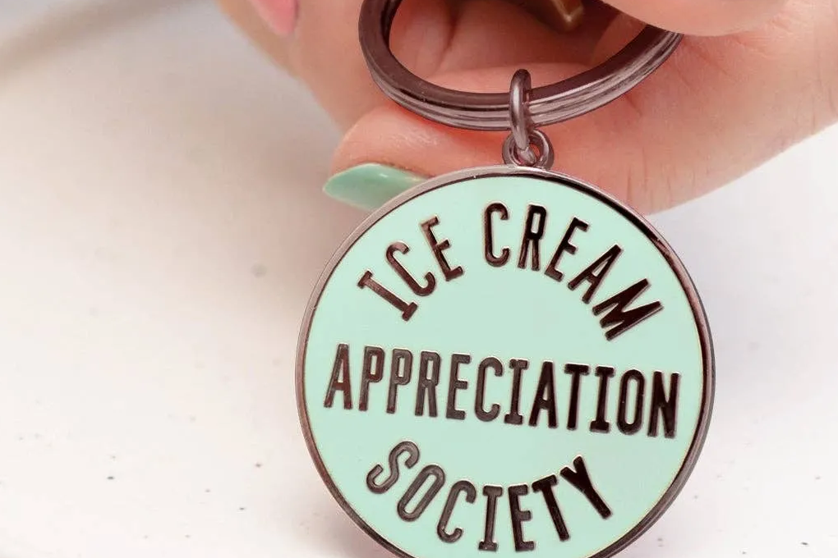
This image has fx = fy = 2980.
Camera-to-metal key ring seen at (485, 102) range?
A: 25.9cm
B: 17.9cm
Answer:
A
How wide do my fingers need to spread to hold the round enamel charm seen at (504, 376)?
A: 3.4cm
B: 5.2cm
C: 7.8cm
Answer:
A
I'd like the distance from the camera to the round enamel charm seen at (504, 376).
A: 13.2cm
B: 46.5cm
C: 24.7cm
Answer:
C
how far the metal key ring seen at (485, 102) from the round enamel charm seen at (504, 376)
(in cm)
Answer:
2.6cm
